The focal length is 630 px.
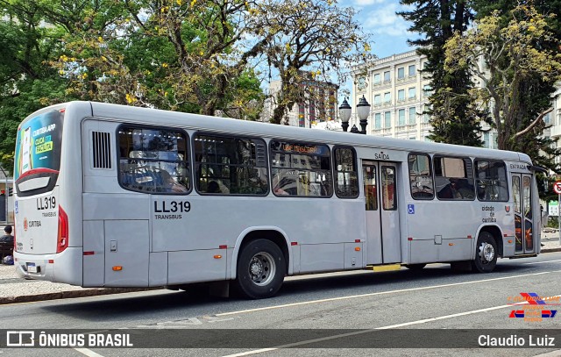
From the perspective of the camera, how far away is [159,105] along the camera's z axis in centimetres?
2145

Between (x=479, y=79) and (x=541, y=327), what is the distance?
72937 mm

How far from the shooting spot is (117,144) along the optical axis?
982 centimetres

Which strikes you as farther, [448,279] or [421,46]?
[421,46]

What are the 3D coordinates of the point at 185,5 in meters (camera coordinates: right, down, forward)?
(-3.12, -5.67, 20.55)

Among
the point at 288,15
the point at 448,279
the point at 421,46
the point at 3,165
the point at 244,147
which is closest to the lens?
the point at 244,147

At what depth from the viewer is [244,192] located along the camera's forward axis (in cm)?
1134

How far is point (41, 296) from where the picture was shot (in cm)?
1221

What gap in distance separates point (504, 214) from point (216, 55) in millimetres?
10075

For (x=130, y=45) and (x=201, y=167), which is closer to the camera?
(x=201, y=167)

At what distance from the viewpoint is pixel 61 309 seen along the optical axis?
10.8 meters

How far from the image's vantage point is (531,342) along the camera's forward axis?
7590mm

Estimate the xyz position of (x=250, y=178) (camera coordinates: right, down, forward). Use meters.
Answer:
(-0.55, 0.00, 11.42)

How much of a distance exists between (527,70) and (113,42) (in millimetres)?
18739

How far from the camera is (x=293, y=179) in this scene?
12180 millimetres

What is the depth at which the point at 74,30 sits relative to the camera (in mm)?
27406

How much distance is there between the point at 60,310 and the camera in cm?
1056

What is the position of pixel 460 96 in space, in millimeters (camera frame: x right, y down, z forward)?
(9341, -4227, 32469)

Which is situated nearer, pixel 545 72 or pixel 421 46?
pixel 545 72

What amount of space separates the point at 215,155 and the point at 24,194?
3275 millimetres

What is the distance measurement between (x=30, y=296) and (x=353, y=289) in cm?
643

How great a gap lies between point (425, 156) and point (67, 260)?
9.01 metres

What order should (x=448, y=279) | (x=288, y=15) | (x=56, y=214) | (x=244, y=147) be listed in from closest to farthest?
(x=56, y=214) < (x=244, y=147) < (x=448, y=279) < (x=288, y=15)
